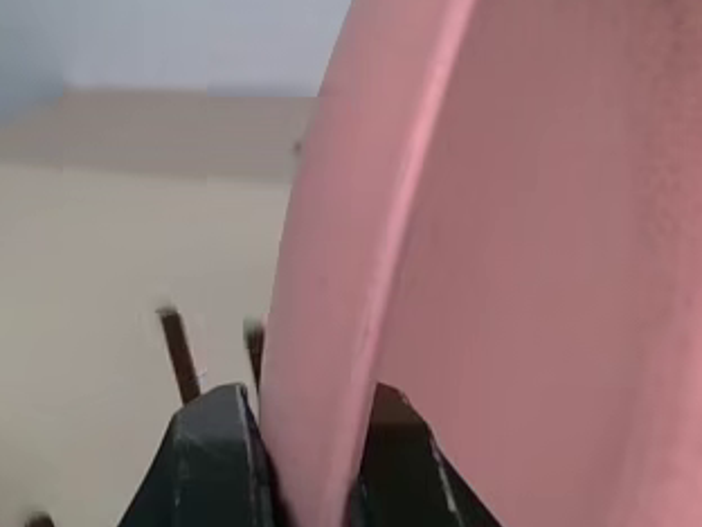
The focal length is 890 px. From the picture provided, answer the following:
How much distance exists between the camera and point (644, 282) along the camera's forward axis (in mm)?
202

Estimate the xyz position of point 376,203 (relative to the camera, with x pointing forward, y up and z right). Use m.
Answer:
(0.067, 0.004, 0.002)

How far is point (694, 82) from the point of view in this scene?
0.645ft

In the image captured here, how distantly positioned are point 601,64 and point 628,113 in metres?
0.018

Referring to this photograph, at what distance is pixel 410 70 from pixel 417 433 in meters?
0.029

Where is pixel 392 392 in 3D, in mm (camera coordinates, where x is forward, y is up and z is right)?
(81, -12, 4)

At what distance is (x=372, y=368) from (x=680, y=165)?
153 mm

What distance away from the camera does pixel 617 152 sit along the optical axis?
0.589ft

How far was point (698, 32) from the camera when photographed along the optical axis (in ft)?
0.625

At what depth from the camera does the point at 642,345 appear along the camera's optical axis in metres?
0.206

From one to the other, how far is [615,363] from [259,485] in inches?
5.62

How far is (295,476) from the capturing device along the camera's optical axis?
0.230ft

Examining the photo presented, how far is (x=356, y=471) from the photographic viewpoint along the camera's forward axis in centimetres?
6.8

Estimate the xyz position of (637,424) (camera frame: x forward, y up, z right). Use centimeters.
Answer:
(20.7, -3.6, 6.3)

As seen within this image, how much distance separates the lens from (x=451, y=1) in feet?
0.226

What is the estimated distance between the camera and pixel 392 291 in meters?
0.067
